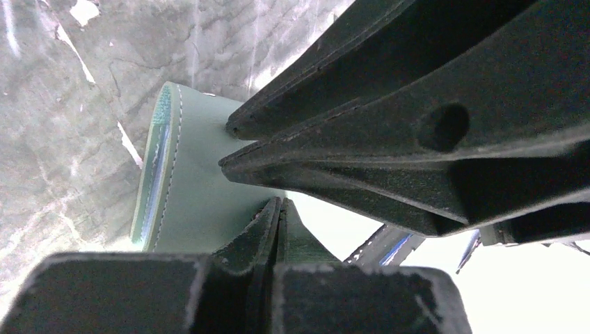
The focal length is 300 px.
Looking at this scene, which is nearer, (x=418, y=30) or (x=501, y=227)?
(x=418, y=30)

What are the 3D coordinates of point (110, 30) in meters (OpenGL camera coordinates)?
(-0.061, 0.046, -0.098)

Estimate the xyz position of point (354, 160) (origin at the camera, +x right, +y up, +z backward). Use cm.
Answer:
(1.4, 0.2, -7.0)

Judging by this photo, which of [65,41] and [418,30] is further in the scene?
[65,41]

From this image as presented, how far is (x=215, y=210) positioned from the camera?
12.0 centimetres

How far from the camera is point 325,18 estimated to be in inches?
6.10

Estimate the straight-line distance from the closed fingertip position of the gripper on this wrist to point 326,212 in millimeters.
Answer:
95

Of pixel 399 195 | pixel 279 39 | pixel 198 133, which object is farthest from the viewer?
pixel 279 39

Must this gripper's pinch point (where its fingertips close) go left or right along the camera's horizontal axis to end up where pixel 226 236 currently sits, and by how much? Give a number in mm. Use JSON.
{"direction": "left", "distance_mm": 22}

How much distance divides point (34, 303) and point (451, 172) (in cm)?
9.1

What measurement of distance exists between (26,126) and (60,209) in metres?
0.03

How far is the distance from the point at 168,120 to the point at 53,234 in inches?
2.44

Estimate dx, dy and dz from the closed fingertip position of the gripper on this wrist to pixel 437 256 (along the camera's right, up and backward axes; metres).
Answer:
(0.280, -0.150, -0.422)

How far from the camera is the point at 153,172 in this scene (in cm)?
12.5

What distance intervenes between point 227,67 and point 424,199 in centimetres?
9.6

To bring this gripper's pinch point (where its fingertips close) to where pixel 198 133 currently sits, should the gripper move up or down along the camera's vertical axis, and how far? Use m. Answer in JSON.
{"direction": "up", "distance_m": 0.030}

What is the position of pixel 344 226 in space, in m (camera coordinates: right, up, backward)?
(0.045, -0.051, -0.267)

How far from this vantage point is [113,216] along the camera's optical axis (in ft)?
0.41

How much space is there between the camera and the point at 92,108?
104 millimetres

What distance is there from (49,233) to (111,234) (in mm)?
22

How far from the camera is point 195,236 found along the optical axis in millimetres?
117

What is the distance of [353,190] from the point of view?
10.6 cm

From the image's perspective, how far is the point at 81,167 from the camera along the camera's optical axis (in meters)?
0.11

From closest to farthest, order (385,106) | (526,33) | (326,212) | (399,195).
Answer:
(526,33)
(385,106)
(399,195)
(326,212)

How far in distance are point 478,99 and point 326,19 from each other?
12.8 centimetres

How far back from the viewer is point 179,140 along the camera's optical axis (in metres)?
0.10

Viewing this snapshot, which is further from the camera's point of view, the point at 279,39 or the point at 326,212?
the point at 326,212
